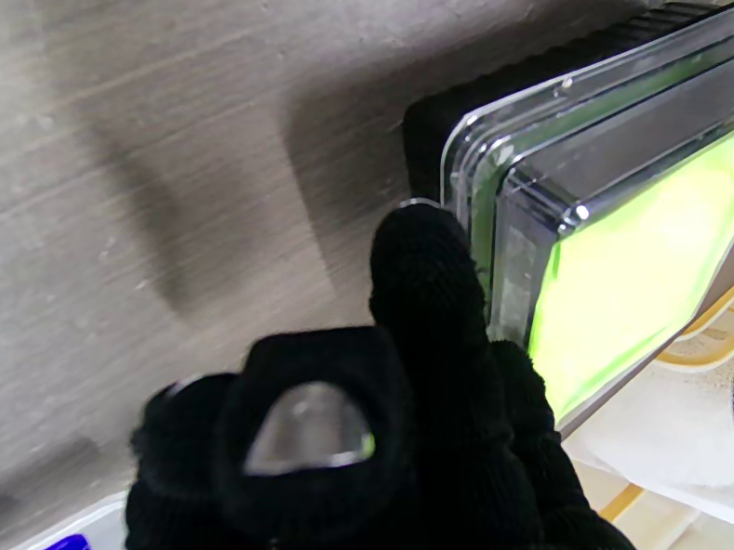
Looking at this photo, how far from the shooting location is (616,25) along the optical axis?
0.558ft

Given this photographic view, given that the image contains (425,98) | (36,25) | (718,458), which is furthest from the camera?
(718,458)

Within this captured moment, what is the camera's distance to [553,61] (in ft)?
0.485

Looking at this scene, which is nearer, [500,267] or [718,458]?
[500,267]

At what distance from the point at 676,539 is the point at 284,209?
0.356 metres

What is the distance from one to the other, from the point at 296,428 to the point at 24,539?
13.5 cm

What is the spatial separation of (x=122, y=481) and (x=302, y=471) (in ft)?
0.410

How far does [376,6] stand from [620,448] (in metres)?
0.374

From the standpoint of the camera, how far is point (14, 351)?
12.7 centimetres

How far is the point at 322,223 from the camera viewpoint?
0.154 metres

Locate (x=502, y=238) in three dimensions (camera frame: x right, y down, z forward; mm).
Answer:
(37, -10, 133)

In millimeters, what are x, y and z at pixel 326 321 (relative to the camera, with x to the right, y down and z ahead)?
(-13, 16, 178)

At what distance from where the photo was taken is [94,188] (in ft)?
0.385

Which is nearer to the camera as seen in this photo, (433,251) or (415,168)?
(433,251)

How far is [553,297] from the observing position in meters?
0.135

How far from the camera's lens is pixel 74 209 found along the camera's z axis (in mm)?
118

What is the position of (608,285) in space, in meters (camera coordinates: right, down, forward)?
(0.075, 0.003, 0.149)

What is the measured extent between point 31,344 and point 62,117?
0.178 feet

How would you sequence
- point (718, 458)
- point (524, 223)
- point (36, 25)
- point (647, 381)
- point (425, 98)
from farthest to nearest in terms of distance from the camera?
point (647, 381), point (718, 458), point (425, 98), point (524, 223), point (36, 25)

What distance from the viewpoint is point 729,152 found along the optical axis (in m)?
0.144

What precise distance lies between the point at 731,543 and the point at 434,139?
13.89 inches

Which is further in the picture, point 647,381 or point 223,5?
point 647,381

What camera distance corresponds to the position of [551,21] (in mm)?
159
